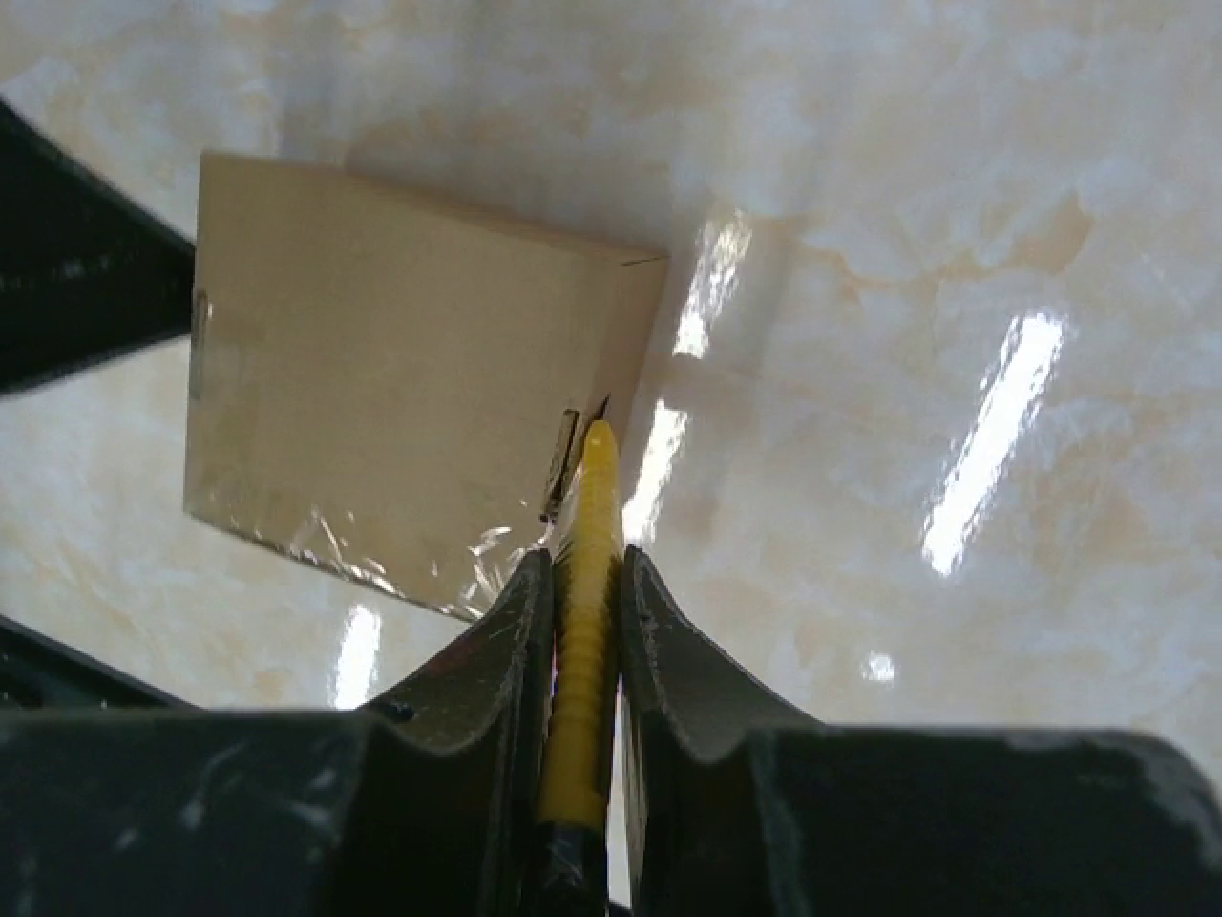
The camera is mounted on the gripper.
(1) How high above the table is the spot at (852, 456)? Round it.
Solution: Around 0 cm
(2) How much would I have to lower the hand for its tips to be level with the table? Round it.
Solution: Around 9 cm
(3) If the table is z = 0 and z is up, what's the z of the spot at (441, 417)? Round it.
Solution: Around 6 cm
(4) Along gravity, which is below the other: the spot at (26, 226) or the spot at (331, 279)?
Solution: The spot at (331, 279)
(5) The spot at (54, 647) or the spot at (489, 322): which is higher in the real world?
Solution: The spot at (489, 322)
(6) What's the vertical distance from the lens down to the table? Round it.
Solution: Around 23 cm
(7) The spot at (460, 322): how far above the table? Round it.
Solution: Around 6 cm
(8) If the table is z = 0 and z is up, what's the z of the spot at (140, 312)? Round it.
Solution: Around 7 cm
